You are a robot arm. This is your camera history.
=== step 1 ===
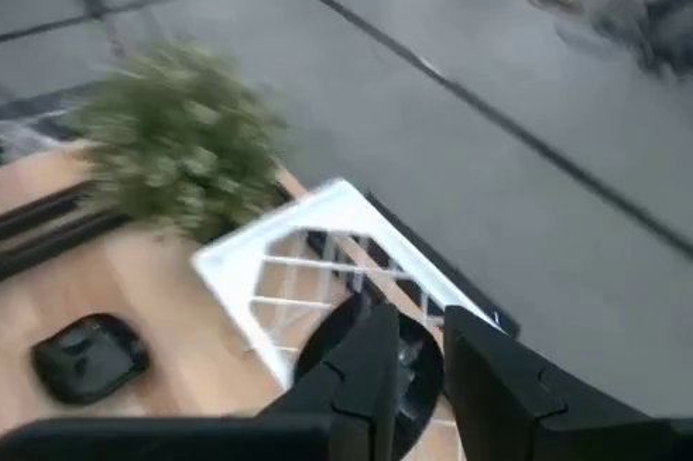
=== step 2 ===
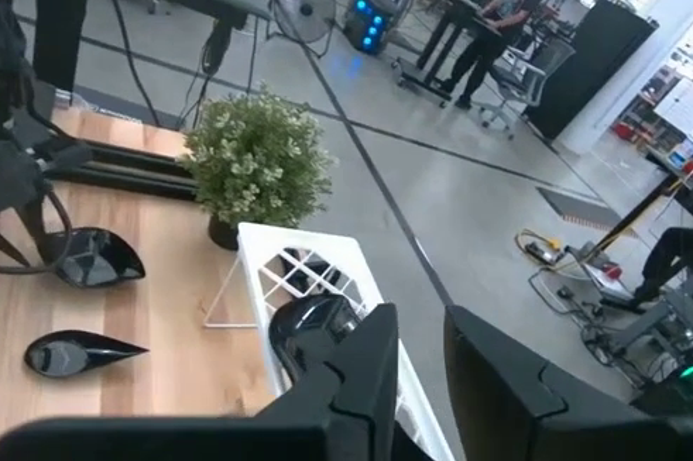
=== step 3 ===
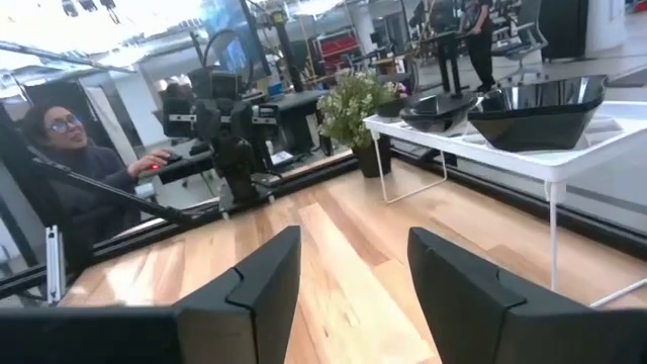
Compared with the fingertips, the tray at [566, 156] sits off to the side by 16.5 centimeters right.
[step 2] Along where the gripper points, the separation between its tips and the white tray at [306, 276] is 31.8 centimeters.
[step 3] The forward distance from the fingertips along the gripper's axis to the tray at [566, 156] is 13.0 centimeters.
